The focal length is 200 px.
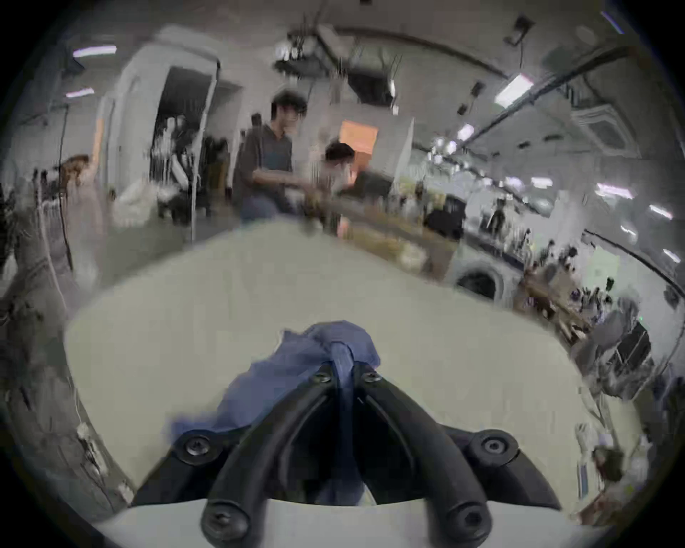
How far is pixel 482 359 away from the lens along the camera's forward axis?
51.1cm

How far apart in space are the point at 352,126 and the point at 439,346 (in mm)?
6308

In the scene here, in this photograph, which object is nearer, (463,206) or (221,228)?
(221,228)

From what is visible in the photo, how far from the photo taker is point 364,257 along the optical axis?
0.943 meters

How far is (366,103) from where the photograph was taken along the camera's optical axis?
4509 mm

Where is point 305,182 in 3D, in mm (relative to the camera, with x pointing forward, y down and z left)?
(1138, -556, 225)

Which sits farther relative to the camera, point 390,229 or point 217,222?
point 217,222

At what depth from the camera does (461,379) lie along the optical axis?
424 mm

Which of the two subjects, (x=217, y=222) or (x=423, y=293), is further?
(x=217, y=222)

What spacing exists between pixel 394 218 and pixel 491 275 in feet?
2.657

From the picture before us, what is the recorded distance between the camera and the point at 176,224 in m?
1.841

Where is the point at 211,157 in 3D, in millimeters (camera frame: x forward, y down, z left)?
(3143, -2392, 2696)

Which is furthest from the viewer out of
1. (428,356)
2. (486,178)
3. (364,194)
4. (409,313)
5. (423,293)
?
(486,178)

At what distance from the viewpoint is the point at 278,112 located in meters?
1.009

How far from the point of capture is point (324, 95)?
4.153 m

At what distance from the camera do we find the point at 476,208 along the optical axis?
6.466m

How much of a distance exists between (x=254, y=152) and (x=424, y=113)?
25.115ft

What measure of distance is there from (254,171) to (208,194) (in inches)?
62.72

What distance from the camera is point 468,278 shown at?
1253mm

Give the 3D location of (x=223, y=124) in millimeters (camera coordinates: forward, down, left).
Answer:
(3170, -3330, 2648)

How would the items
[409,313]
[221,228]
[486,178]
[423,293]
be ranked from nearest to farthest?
[409,313] < [423,293] < [221,228] < [486,178]

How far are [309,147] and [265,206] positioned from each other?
4.860m

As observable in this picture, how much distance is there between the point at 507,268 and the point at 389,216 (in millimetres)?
920
